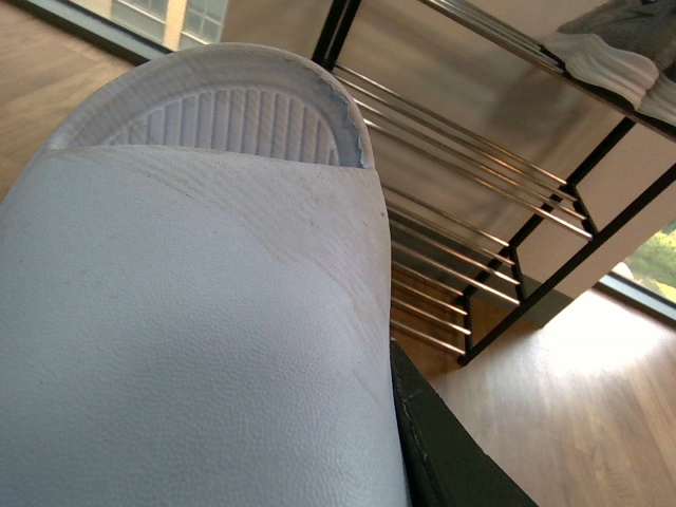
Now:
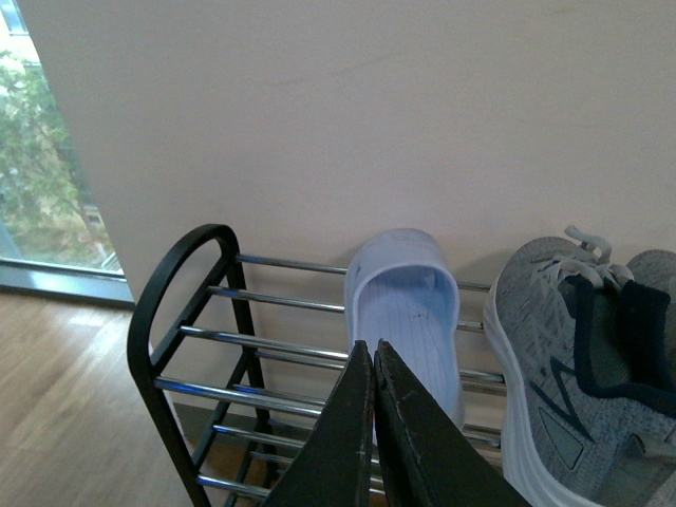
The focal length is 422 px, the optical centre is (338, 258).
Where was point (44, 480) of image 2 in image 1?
out of view
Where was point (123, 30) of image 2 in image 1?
out of view
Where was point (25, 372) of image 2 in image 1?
out of view
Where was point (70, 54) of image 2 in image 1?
out of view
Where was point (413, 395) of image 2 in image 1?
on the gripper
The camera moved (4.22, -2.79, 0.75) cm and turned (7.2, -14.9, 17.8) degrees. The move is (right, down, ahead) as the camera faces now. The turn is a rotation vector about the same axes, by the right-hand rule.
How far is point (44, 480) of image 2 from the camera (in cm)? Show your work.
Match in image 1: out of view, so can't triangulate
Estimated depth ≈ 83.5 cm
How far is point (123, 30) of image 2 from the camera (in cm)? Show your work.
Match in image 1: out of view, so can't triangulate
Estimated depth ≈ 39.1 cm
